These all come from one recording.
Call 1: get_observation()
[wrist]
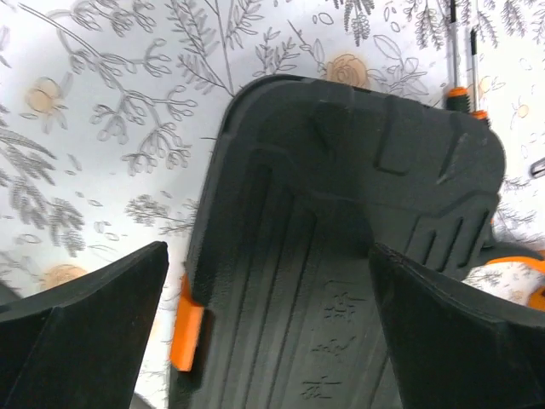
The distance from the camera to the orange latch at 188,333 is 15.2 cm.
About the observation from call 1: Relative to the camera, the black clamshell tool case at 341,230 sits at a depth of 14.2 cm.
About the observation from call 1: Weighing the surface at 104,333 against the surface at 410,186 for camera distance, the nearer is the surface at 104,333.
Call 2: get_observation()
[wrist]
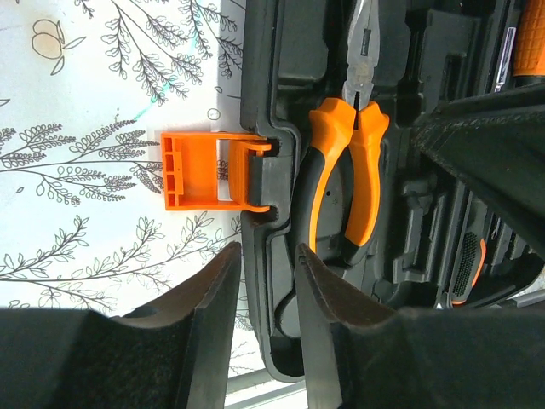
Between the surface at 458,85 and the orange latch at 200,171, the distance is 15.9 cm.
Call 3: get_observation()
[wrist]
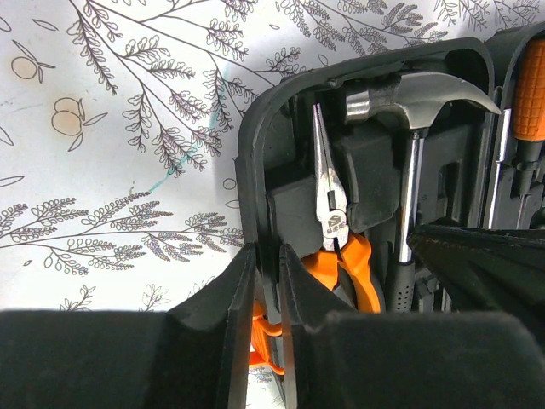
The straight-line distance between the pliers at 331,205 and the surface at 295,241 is 2.5 cm.
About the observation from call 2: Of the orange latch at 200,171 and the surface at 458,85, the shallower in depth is the orange latch at 200,171.
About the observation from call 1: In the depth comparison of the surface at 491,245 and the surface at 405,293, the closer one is the surface at 405,293.
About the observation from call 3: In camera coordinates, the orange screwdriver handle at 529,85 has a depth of 20.6 cm.
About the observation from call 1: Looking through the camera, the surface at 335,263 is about 14.7 cm away.
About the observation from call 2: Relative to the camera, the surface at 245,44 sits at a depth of 13.3 cm.
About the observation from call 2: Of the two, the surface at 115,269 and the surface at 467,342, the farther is the surface at 115,269.
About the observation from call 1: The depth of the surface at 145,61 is 16.5 cm.
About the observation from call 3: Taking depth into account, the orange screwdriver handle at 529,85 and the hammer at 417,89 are 11.6 cm apart.
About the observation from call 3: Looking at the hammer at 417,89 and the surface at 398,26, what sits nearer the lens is the hammer at 417,89.
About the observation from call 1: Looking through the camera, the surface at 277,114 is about 12.5 cm away.
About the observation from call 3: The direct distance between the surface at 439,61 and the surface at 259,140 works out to 10.3 cm.
